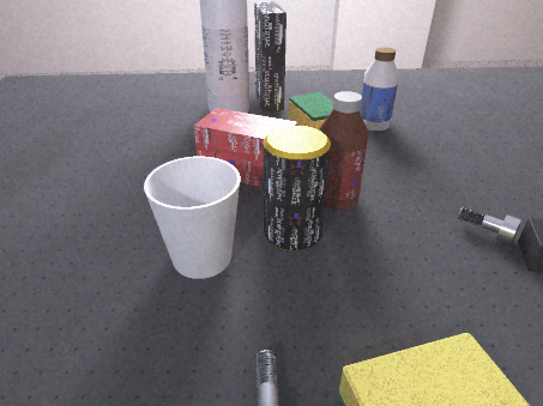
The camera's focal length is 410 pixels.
**Question:** Which lies at a shorter distance from the camera: the bolt at (x=493, y=224) or the cup at (x=197, y=226)? Answer in a sentence.
**Answer:** That's the cup.

**Question:** Which lies at a shorter distance from the camera: the can at (x=295, y=186) or the spot at (x=218, y=397)? Answer in a sentence.
**Answer:** That's the spot at (x=218, y=397).

**Question:** Which lies at a shorter distance from the camera: the spot at (x=293, y=214) or the bottle at (x=224, y=25)? Answer in a sentence.
**Answer:** That's the spot at (x=293, y=214).

**Question:** Which lies at a shorter distance from the camera: the spot at (x=156, y=241) or the spot at (x=188, y=253)? Answer in a sentence.
**Answer:** That's the spot at (x=188, y=253).

**Question:** Which lies at a shorter distance from the camera: the spot at (x=484, y=385) or the spot at (x=317, y=179)? Answer in a sentence.
**Answer:** That's the spot at (x=484, y=385).

